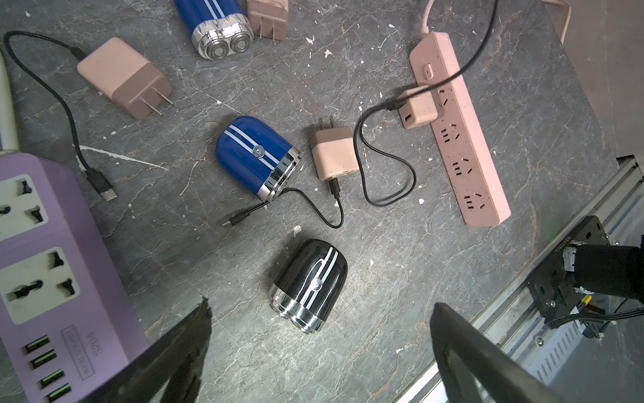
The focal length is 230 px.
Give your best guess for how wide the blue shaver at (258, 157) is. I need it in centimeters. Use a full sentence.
In reality, the blue shaver at (258, 157) is 6.6 centimeters wide.

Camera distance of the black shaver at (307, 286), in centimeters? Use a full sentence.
The black shaver at (307, 286) is at a depth of 18.9 centimeters.

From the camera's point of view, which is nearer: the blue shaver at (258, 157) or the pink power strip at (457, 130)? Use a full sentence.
Between the blue shaver at (258, 157) and the pink power strip at (457, 130), the lens is nearest to the blue shaver.

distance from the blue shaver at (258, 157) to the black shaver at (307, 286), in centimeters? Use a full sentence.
The straight-line distance between the blue shaver at (258, 157) and the black shaver at (307, 286) is 11.0 centimeters.

